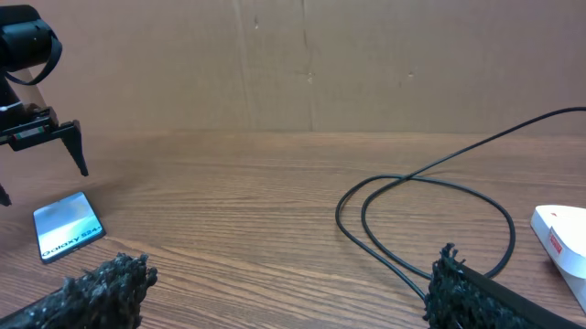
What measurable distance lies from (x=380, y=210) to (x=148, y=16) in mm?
635

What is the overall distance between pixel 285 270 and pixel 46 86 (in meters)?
0.941

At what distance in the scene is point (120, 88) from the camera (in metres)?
0.769

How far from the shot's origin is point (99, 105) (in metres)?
0.822

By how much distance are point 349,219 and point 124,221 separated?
13.09 inches

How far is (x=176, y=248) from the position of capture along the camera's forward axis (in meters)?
0.380

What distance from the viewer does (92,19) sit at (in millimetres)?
702

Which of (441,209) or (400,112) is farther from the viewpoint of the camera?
(400,112)

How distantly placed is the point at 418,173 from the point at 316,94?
265mm

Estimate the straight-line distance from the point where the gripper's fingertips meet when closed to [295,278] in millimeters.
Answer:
238

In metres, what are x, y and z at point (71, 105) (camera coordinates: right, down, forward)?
(-0.635, -0.169, 0.856)

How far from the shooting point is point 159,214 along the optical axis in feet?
1.476

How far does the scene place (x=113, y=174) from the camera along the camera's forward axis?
59.3 centimetres

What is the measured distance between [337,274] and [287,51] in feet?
1.456

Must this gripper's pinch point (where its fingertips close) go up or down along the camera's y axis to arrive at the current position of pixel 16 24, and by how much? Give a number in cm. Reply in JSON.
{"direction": "up", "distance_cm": 20.2}

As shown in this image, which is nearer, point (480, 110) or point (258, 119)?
point (480, 110)

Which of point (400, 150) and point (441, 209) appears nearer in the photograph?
point (441, 209)

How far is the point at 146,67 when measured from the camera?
0.713 metres

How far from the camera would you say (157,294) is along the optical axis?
1.050 ft

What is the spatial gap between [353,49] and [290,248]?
1.272 ft

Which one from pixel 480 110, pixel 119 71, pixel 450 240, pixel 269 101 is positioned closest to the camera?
pixel 450 240

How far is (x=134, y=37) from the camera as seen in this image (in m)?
0.687

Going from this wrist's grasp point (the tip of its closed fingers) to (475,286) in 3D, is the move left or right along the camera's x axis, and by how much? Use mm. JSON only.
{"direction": "right", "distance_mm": 47}

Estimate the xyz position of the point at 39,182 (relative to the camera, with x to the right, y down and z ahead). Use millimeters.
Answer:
(-517, 39, 608)

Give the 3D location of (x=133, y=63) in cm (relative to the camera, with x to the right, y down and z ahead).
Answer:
(-38.4, -24.4, 72.1)

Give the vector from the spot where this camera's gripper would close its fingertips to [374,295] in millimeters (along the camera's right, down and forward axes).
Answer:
(82, 93, 191)

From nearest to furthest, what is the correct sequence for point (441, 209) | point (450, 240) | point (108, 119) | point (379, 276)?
point (379, 276) < point (450, 240) < point (441, 209) < point (108, 119)
